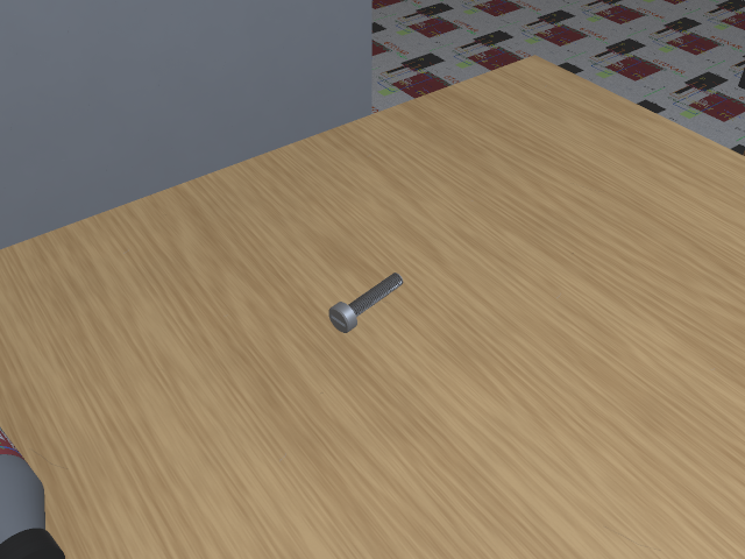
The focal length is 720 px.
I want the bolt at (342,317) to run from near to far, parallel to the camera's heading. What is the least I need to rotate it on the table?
44 degrees
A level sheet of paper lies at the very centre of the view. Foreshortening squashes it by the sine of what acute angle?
42 degrees
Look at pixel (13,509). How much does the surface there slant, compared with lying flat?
36 degrees
